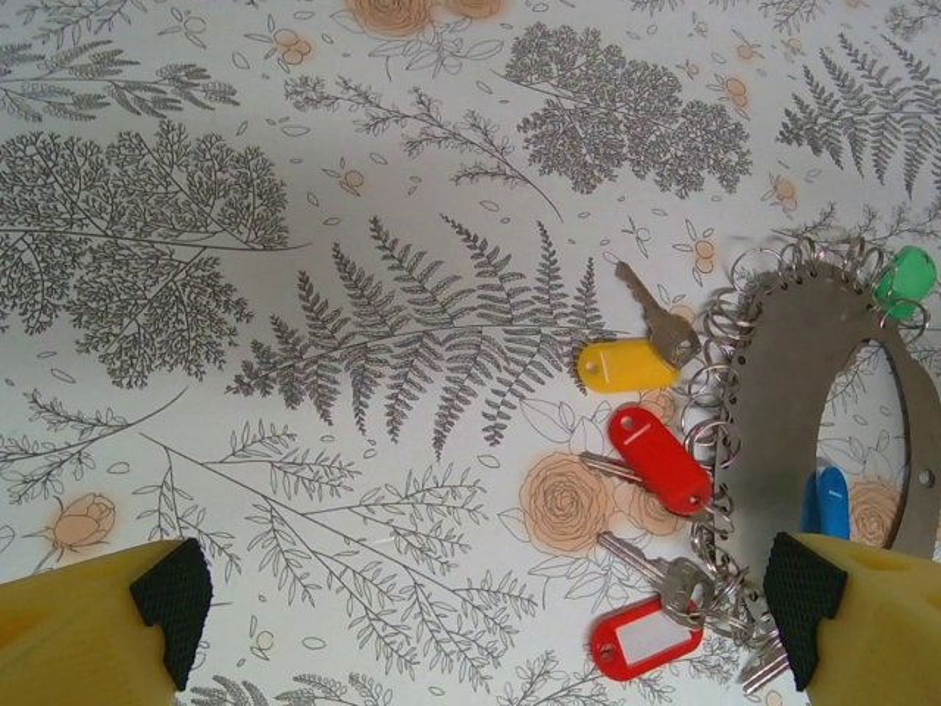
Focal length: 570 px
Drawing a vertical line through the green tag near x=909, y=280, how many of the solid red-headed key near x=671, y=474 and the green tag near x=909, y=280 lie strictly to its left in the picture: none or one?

One

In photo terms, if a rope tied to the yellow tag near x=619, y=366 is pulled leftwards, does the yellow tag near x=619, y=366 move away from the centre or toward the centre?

Toward the centre

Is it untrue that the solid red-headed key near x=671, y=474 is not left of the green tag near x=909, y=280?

Yes

